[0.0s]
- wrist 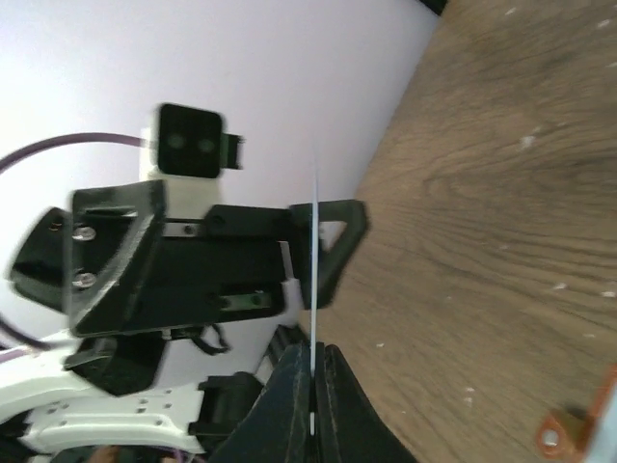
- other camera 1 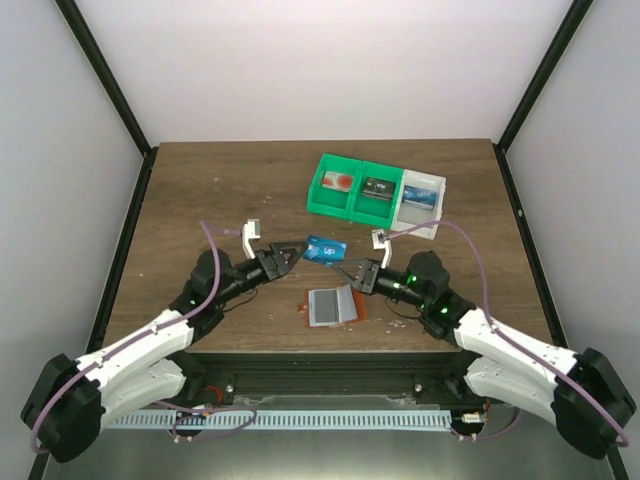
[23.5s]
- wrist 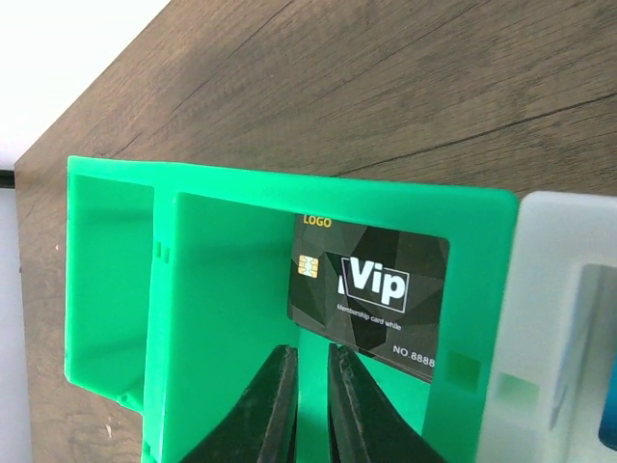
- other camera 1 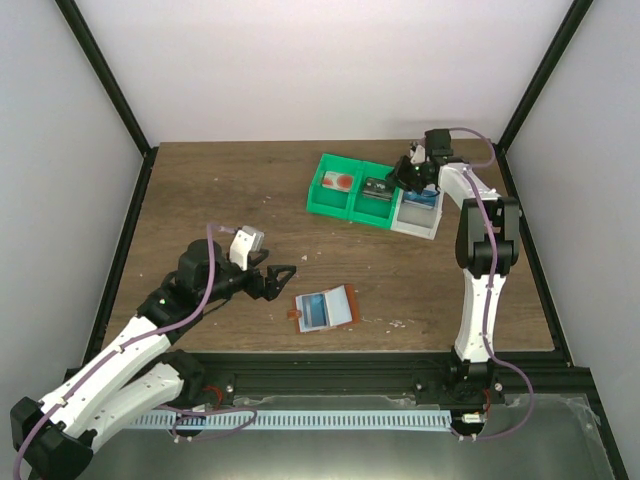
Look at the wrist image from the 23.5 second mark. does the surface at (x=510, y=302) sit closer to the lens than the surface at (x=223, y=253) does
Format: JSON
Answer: {"estimate": true}
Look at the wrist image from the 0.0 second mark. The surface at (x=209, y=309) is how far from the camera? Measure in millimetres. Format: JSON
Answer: {"estimate_mm": 197}
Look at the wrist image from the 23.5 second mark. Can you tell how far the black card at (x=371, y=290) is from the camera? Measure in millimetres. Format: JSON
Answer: {"estimate_mm": 145}
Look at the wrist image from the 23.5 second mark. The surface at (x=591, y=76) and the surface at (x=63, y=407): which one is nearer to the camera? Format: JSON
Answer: {"estimate": "surface at (x=591, y=76)"}
